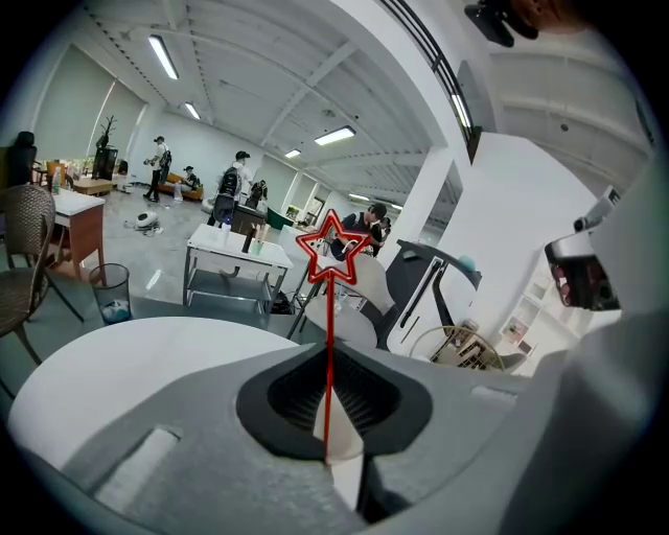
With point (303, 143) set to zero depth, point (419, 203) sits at -211.9cm.
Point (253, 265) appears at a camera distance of 102.4cm.
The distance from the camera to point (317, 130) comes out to 282.3cm.
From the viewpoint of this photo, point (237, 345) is 23.4cm away.
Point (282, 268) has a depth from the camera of 114.7cm.
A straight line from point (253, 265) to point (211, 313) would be 50.1cm long.
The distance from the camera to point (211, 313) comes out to 97.8cm.
